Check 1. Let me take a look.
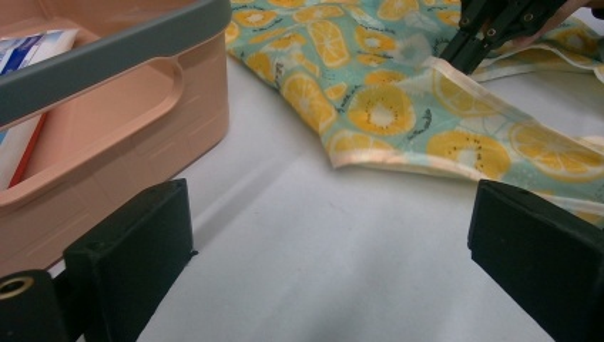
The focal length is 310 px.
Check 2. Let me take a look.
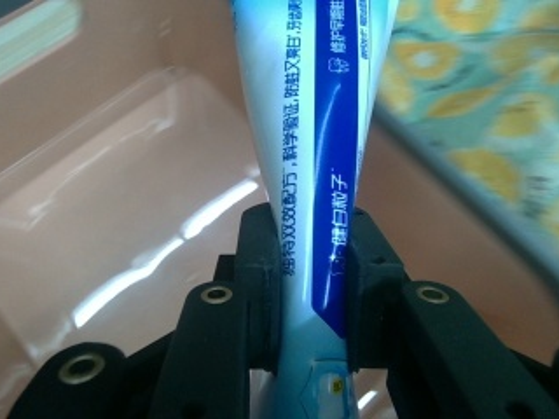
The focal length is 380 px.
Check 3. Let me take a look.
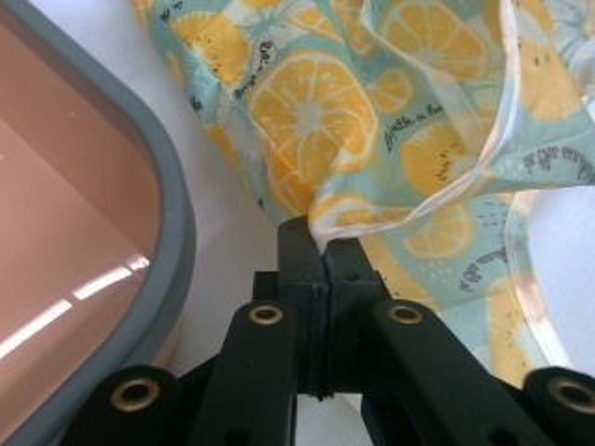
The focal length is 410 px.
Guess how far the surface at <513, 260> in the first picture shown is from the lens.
~7.4 cm

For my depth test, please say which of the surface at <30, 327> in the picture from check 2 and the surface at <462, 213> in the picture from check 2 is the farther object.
the surface at <30, 327> in the picture from check 2

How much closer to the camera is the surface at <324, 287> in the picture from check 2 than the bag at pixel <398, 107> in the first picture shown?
13.5 cm

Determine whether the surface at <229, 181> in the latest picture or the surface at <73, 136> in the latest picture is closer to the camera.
the surface at <73, 136> in the latest picture

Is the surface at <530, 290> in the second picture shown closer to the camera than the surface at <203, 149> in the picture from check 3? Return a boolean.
true

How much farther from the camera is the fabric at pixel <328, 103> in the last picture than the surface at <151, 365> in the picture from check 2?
6.8 cm

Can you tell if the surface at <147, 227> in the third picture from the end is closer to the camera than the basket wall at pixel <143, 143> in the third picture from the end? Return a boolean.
true

